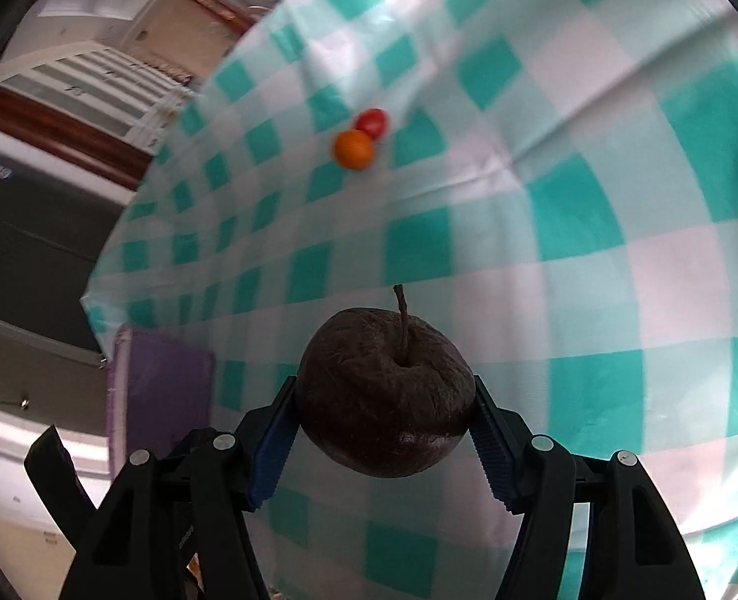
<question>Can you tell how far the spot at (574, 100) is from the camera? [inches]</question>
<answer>4.2 in</answer>
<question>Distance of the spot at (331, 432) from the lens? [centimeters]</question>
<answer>8.9 cm</answer>
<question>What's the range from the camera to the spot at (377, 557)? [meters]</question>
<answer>0.158 m</answer>
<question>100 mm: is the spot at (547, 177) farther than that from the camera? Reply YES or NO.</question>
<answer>YES</answer>
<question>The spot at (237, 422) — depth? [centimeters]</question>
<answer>29.2 cm</answer>
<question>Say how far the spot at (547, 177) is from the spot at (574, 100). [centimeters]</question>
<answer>5.7 cm</answer>
